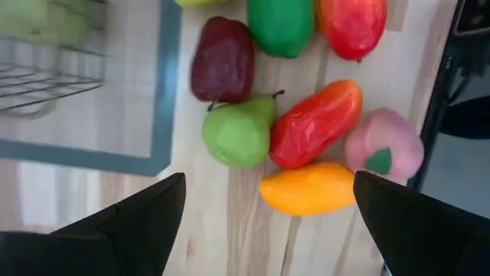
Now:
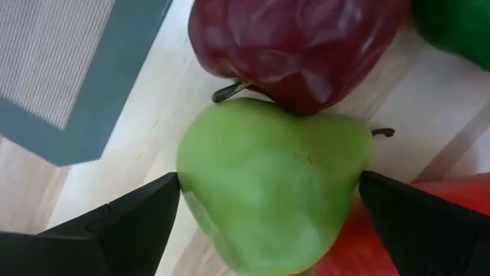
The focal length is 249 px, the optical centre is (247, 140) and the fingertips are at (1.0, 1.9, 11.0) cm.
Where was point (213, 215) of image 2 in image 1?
[223, 151]
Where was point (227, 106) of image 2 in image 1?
[213, 111]
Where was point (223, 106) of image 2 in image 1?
[211, 112]
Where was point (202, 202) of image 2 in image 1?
[218, 149]
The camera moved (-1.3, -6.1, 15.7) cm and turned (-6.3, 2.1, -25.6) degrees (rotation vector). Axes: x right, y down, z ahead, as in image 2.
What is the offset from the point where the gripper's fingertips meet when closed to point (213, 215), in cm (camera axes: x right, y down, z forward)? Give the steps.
Match in image 1: (223, 151)
Lens distortion: small
With the camera's turn undone = (223, 151) rotated by (6.3, -2.1, 25.6) degrees = (218, 111)
Disparity in y = 111 - 215 = -104 px
Pixels from centre = 111 - 140 = -29 px
Depth = (focal length * move down - pixels from centre * move ahead) / disparity = (249 * (-6.1) - (-29) * 15.7) / (-104) = (-1518.9 - (-455.3)) / (-104) = -1063.6 / (-104) = 10.2 cm
Right of the camera = (x - centre x) * depth / focal length = (213 - 247) * 10.2 / 249 = -1.4 cm
Down from the camera = (y - centre y) * depth / focal length = (215 - 140) * 10.2 / 249 = 3.1 cm
From the fingertips = (right, down, depth) - fingertips = (-1.4, 3.1, 10.2) - (1.0, 1.9, 11.0) = (-2.4, 1.2, -0.8) cm
Between the fingers? maybe
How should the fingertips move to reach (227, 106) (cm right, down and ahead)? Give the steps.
Match in image 1: (213, 111)
Lens distortion: small, but the shift is too small to rely on once the turn is undone
Depth by eye ≈ 10.4 cm
Right of the camera = (x - centre x) * depth / focal length = (227 - 247) * 10.4 / 249 = -0.8 cm
Down from the camera = (y - centre y) * depth / focal length = (106 - 140) * 10.4 / 249 = -1.4 cm
From the fingertips = (right, down, depth) - fingertips = (-0.8, -1.4, 10.4) - (1.0, 1.9, 11.0) = (-1.8, -3.3, -0.6) cm
Between the fingers? no
